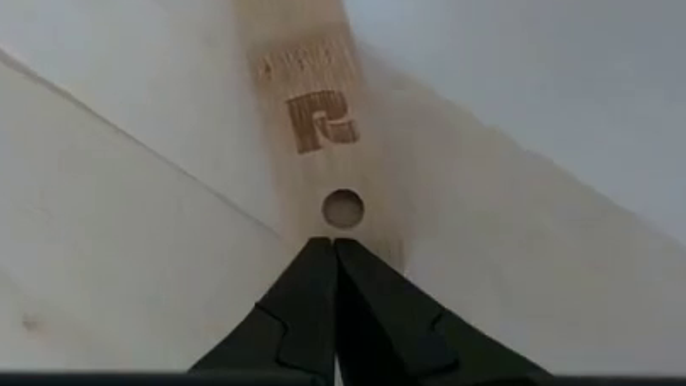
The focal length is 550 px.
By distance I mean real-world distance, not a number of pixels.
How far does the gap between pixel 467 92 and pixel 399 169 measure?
0.067ft

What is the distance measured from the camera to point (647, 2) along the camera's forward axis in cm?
11.2

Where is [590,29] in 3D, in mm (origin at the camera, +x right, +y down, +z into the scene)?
(48, -32, 113)

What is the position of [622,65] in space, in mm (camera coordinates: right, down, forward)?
(54, -25, 113)

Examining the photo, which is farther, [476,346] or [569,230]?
[569,230]

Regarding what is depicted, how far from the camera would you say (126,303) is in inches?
4.56

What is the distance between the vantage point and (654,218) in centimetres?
11.6

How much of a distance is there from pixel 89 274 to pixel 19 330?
2.1 centimetres

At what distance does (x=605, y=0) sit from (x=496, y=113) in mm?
30

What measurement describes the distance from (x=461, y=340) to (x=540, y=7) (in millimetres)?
74

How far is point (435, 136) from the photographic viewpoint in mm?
114

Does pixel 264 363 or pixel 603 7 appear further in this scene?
pixel 603 7

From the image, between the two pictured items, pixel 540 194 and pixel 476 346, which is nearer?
pixel 476 346

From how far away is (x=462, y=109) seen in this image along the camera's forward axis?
0.114 m

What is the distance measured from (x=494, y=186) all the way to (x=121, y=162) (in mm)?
77

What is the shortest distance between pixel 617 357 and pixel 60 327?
11.6 centimetres

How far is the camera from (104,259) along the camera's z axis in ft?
0.378

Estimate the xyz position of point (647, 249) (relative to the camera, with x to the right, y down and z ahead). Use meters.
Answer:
(0.059, 0.011, 0.116)

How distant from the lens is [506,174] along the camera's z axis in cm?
11.5

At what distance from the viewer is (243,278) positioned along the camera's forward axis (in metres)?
0.116

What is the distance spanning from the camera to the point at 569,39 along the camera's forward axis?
4.44 inches
